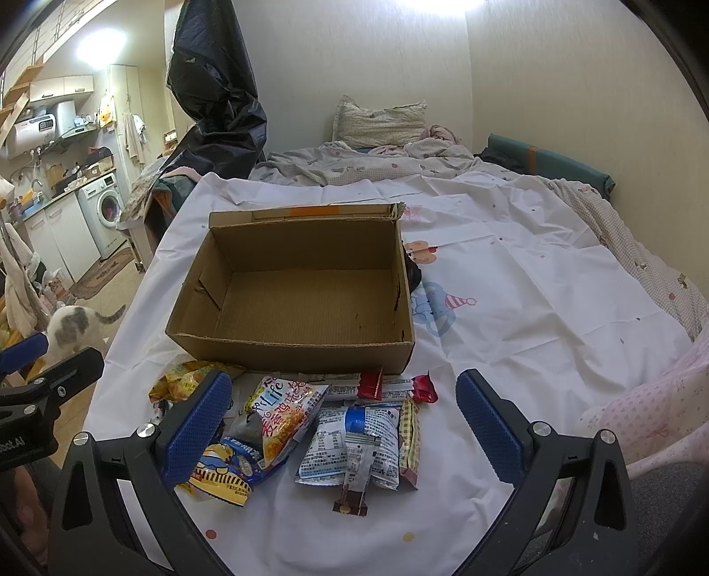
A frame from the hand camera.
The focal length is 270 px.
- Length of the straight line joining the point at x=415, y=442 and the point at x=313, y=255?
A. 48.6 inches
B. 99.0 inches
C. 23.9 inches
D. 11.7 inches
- D
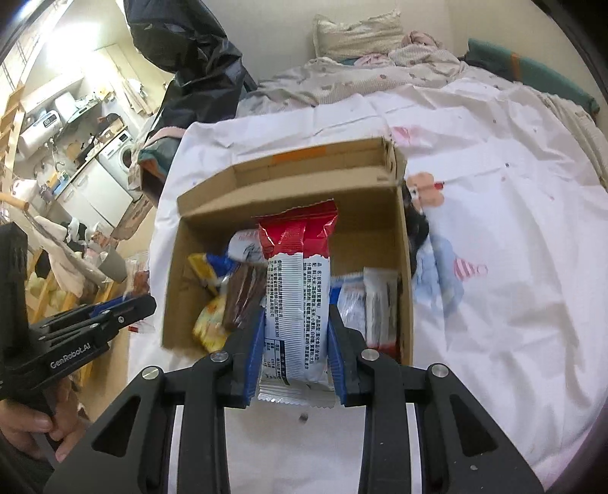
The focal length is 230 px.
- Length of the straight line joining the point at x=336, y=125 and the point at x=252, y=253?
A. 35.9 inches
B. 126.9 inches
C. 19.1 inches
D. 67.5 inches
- C
